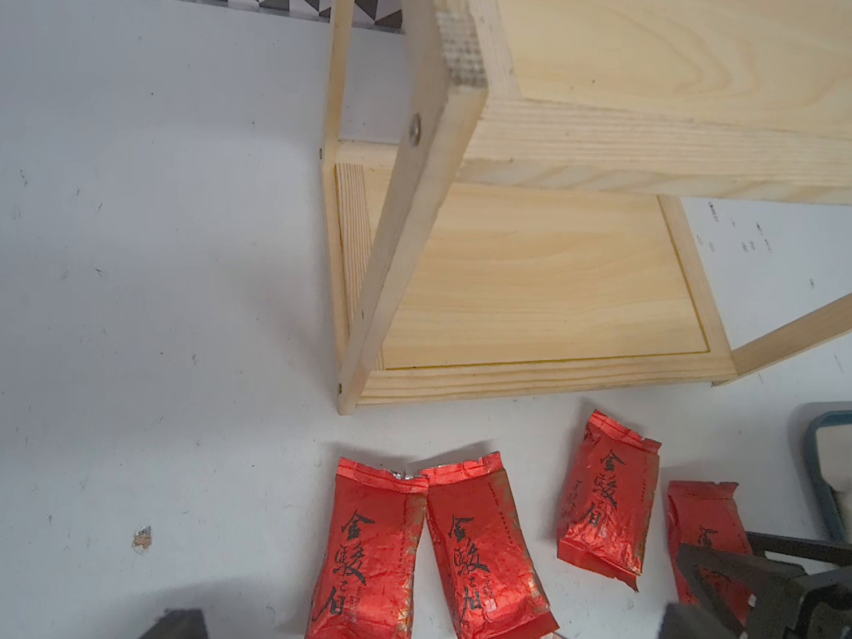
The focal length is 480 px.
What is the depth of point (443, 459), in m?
0.313
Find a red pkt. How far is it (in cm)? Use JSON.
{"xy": [362, 598], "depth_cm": 25.0}
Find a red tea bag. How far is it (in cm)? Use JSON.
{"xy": [609, 488], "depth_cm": 30.3}
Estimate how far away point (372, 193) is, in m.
0.350
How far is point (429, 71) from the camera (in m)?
0.105
